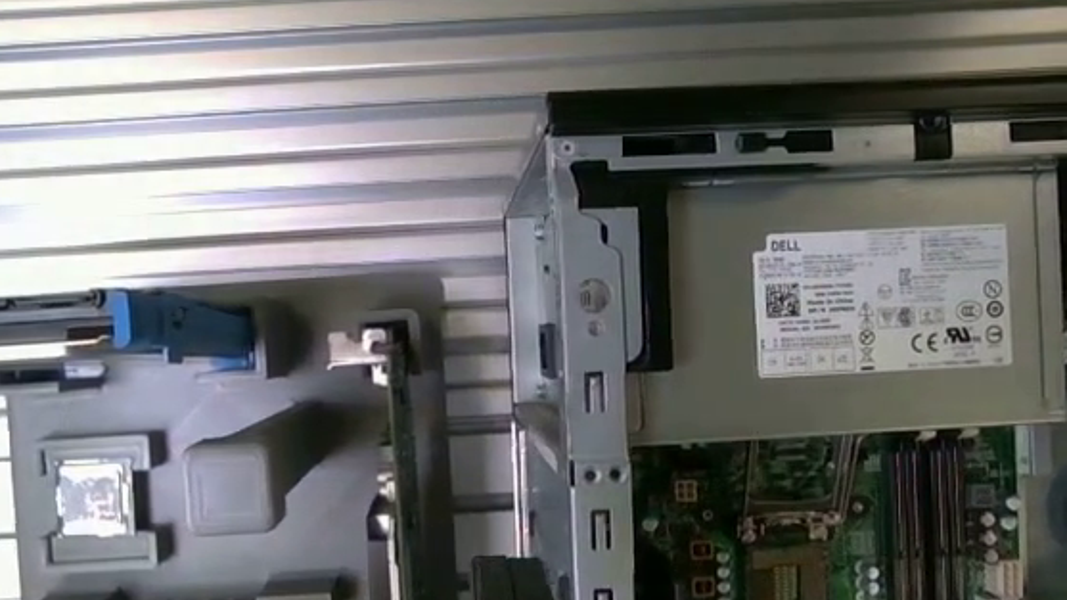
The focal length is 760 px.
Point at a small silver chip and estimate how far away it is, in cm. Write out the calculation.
Location: (94, 491)
Opposite edges: (56, 497), (133, 497)
Span in the image = 133 - 56 = 77 px
True span ≈ 3.7 cm
Distance from the camera = focal length · true span / span in the image = 760 · 3.7 / 77 = 36.5 cm
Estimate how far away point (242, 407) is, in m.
0.372
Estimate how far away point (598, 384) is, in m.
0.208
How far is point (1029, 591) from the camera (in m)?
0.383
